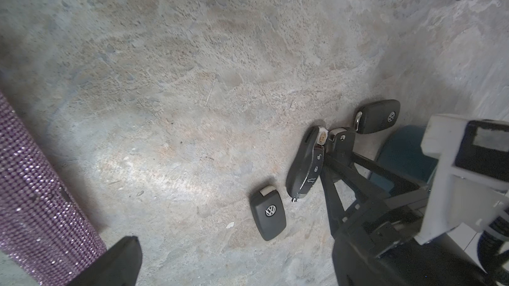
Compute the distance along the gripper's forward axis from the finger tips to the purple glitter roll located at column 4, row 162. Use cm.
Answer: 1.8 cm
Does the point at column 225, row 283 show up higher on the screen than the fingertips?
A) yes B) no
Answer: B
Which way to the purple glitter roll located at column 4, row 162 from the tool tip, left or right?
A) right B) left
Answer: B
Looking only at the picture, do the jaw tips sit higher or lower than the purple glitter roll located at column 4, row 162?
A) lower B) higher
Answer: A
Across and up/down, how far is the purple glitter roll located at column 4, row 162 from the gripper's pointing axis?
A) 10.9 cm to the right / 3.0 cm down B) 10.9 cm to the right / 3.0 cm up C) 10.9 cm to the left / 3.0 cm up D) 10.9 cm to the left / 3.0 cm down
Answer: C
